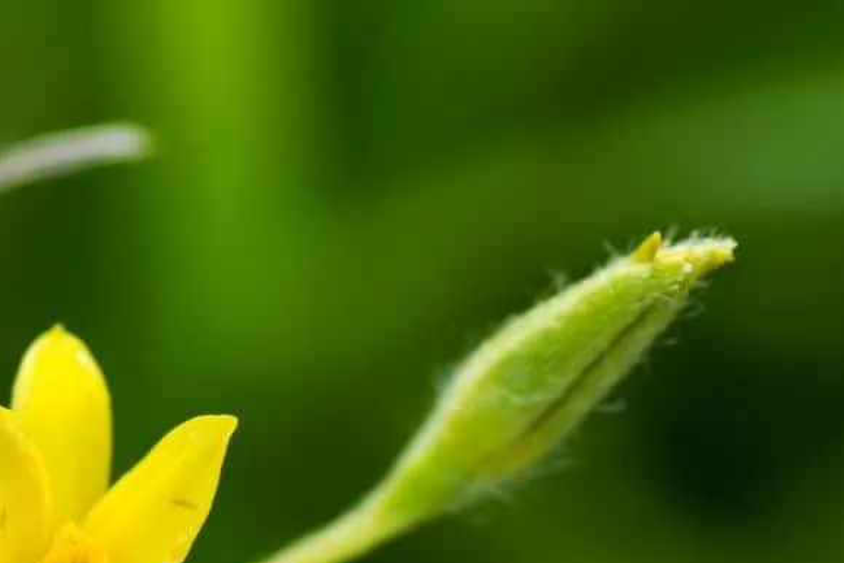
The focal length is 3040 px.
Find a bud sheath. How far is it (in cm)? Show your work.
Pixel: (543, 378)
Opposite edges: (382, 515), (708, 237)
Span in the image = √((708 - 382)² + (515 - 237)²) = 428 px
Physical span ≈ 1.3 cm
Distance = focal length · physical span / span in the image = 3040 · 1.3 / 428 = 9.2 cm
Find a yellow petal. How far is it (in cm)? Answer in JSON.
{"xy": [66, 420], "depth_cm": 8.3}
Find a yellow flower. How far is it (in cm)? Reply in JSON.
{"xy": [94, 547], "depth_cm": 8.3}
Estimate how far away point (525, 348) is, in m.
0.089
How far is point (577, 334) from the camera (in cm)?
8.6
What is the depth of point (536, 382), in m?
0.089
